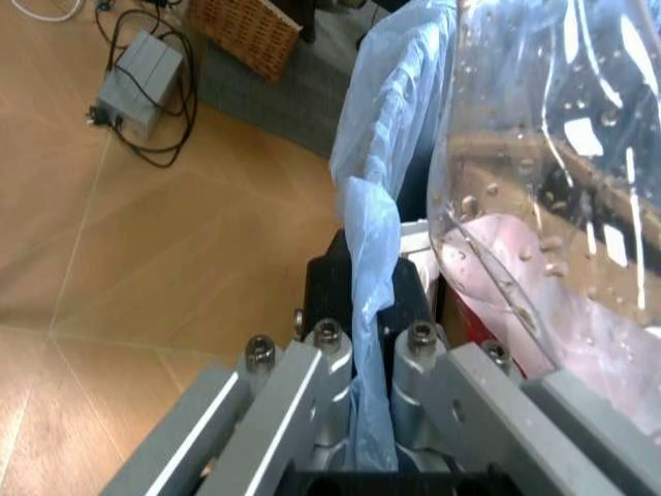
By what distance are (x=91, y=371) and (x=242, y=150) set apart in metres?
0.618

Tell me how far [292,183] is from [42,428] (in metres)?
0.776

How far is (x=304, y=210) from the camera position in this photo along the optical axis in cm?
110.7

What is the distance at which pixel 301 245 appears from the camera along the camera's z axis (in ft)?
3.449

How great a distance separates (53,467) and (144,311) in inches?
10.54

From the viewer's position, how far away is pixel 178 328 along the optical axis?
805 mm

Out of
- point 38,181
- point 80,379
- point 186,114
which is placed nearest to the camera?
point 80,379

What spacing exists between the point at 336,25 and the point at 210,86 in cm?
62.2

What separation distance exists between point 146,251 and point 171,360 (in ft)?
0.719

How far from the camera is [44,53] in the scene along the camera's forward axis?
894mm

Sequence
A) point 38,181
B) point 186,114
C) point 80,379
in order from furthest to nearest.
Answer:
point 186,114 → point 38,181 → point 80,379

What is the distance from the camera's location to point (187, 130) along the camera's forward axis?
1009 millimetres

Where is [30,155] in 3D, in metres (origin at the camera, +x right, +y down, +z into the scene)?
(-0.714, -0.168, 0.790)

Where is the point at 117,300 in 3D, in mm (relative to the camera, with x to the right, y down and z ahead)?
(-490, 88, 766)

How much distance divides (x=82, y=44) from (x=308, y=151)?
709 mm

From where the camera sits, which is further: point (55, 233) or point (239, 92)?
point (239, 92)

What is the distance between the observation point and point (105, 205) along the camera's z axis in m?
0.829

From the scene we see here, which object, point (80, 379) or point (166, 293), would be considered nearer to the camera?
point (80, 379)

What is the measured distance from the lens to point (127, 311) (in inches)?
30.24

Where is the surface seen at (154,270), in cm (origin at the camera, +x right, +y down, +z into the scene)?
(-43.4, 3.9, 82.7)

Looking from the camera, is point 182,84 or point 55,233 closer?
point 55,233

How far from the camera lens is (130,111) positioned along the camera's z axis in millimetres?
898

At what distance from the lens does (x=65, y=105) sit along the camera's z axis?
870mm
